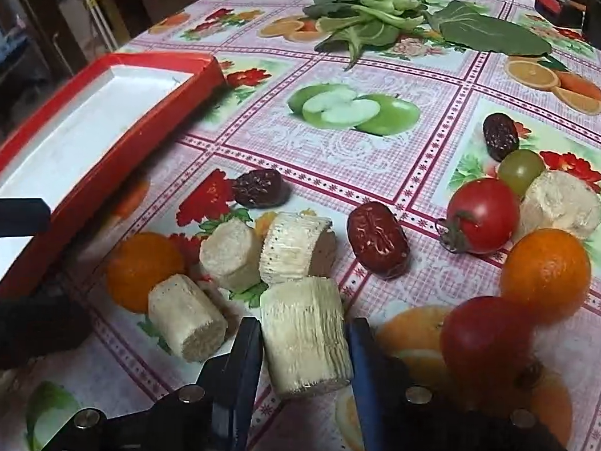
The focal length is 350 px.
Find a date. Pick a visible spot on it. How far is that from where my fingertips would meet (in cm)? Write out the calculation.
Where the fingertips would meet: at (303, 334), depth ≈ 12.9 cm
Date: at (377, 239), depth ≈ 12.8 cm
Forward = object depth - fingertip depth = 12.8 - 12.9 = -0.1 cm
Right of the fingertips ≈ 2.8 cm
Down from the fingertips ≈ -3.6 cm
Distance = sqrt(forward^2 + right^2 + down^2) = sqrt((-0.1)^2 + 2.8^2 + (-3.6)^2) = 4.6 cm
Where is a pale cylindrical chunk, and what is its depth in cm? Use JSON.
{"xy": [184, 314], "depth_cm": 12.1}
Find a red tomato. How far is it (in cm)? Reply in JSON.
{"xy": [481, 214], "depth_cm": 11.7}
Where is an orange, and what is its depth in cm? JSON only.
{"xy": [545, 272], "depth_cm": 9.4}
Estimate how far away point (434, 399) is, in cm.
7.4
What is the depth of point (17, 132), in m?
0.26
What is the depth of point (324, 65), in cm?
24.5
